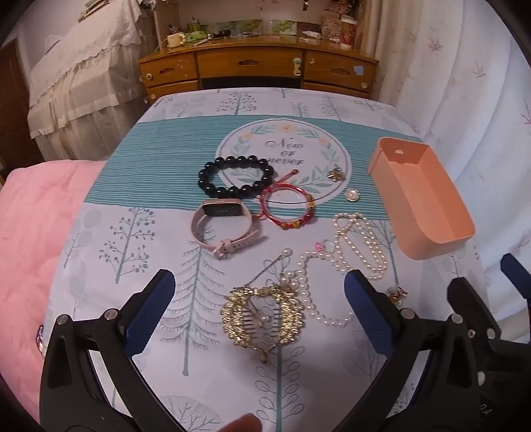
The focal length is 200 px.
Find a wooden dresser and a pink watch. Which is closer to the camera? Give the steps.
Wooden dresser: at (316, 65), depth ~ 72.5 cm
Pink watch: at (211, 207), depth ~ 22.1 cm
Compare the depths: 22.1 < 72.5
Answer: pink watch
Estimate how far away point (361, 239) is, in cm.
21.3
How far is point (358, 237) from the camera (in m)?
0.214
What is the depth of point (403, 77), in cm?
48.4
